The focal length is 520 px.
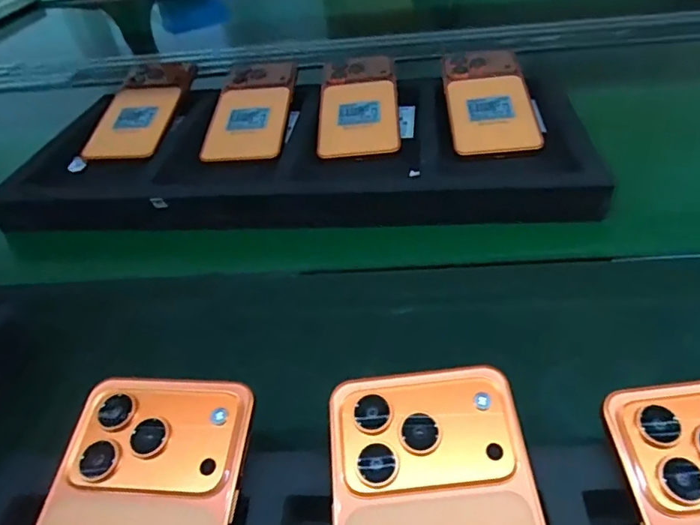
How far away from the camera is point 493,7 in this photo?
2289 mm

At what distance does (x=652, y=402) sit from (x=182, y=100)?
1.655 ft

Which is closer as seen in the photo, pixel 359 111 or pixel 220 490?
pixel 220 490

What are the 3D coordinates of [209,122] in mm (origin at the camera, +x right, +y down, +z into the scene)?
(-137, -137, 517)

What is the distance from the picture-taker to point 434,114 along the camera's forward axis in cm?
48.7

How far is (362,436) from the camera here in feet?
0.681

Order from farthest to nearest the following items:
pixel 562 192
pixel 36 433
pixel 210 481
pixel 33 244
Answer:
pixel 33 244
pixel 562 192
pixel 36 433
pixel 210 481

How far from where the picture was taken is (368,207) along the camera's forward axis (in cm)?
37.0

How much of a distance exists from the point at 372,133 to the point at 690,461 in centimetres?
36.0

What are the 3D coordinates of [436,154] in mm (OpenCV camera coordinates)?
(71, -89, 424)

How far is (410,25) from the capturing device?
232.2cm

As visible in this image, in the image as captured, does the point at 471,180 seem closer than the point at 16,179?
Yes

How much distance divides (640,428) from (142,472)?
19.8cm

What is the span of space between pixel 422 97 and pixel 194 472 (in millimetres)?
409

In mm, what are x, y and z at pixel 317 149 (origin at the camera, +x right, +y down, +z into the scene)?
(-28, -101, 468)

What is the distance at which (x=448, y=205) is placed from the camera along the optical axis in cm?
36.8

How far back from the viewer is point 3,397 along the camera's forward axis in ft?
0.934

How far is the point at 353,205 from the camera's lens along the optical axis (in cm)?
37.6

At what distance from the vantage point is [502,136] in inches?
17.48

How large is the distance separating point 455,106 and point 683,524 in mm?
387

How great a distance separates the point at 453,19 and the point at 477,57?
2.045 m

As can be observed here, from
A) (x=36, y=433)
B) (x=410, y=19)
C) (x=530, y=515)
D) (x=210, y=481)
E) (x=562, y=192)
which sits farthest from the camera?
(x=410, y=19)

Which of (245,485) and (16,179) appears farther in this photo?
(16,179)
